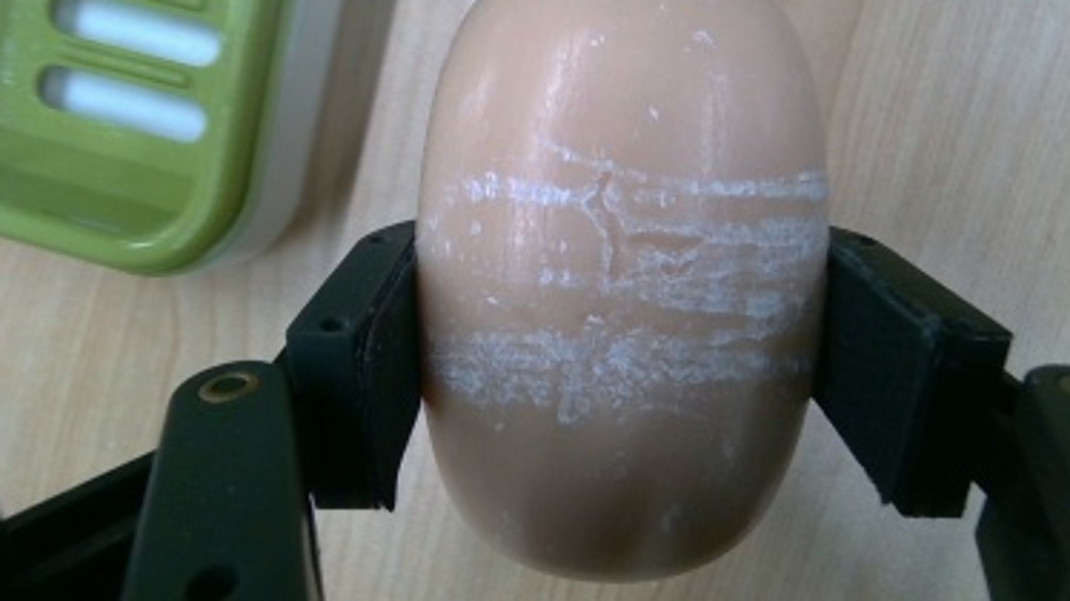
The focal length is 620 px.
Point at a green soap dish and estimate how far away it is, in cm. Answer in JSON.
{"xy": [138, 24], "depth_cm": 14.1}
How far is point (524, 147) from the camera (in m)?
0.07
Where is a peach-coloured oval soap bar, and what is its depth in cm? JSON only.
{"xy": [622, 201], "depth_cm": 6.9}
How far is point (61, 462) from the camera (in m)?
0.16
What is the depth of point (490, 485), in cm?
7.8
